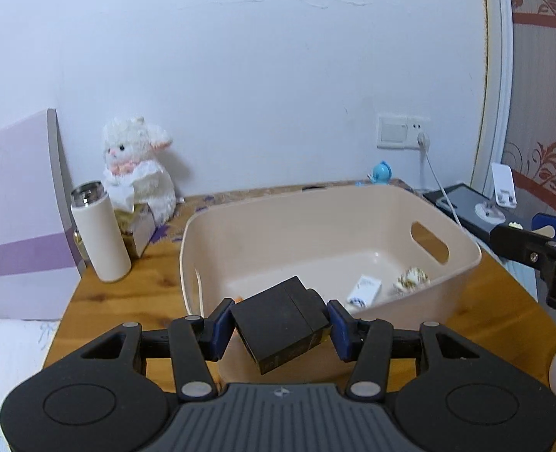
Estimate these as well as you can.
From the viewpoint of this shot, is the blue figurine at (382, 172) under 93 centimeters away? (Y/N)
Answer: Y.
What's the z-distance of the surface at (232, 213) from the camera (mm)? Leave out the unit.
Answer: 348
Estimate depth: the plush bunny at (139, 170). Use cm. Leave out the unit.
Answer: 48.5
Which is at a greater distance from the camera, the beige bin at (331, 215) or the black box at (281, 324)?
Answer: beige bin
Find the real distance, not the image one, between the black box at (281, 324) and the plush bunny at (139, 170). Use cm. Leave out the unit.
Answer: 46.8
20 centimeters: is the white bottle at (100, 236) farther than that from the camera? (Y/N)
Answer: Y.
